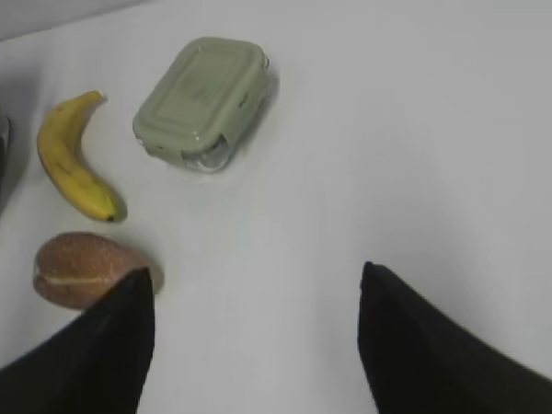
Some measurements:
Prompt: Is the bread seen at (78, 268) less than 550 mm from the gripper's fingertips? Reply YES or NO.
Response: YES

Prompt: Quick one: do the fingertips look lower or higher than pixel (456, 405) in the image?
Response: The fingertips are higher in the image.

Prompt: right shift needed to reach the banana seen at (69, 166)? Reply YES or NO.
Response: NO

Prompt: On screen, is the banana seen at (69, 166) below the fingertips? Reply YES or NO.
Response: NO.

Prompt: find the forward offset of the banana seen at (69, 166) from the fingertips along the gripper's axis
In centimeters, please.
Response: The fingertips would draw even with the banana seen at (69, 166) after a forward move of 35.1 cm.

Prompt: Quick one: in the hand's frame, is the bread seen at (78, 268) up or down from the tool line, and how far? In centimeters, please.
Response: The up/down offset of the bread seen at (78, 268) from the tool axis, in the gripper's frame, is 12.7 cm down.

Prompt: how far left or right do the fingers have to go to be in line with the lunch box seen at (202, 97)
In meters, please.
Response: For the fingers to line up with the lunch box seen at (202, 97), the hand should shift 0.044 m to the left.

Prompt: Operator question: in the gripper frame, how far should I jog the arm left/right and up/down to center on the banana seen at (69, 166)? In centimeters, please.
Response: In the gripper frame, pointing the fingers straight at the banana seen at (69, 166) calls for a shift of 18.7 cm to the left and 8.6 cm down.

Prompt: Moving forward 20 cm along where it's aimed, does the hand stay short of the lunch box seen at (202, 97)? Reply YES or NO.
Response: YES

